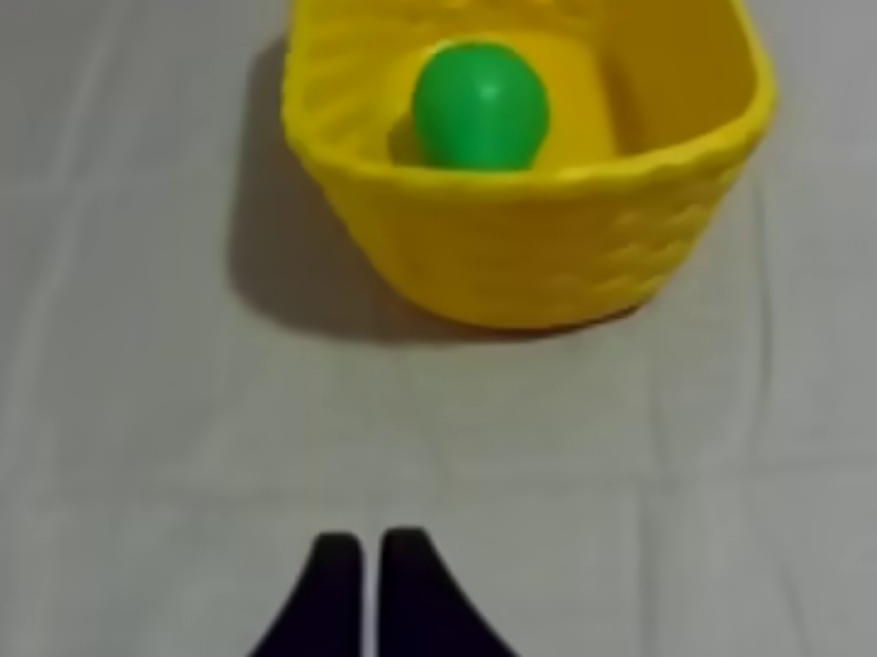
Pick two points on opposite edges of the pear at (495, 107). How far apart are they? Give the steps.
Actual size ≈ 6.4 cm
Edges: (412, 107), (549, 107)
Size in pixels = 549 − 412 = 137 px
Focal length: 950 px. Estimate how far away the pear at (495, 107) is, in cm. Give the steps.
Distance from the camera = focal length × actual size / size in pixels = 950 × 6.4 / 137 = 44.4 cm
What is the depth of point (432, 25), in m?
0.504
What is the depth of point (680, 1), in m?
0.413
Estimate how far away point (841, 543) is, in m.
0.340
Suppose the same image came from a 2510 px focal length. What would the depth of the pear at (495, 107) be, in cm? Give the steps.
Distance from the camera = focal length × actual size / size in pixels = 2510 × 6.4 / 137 = 117.3 cm
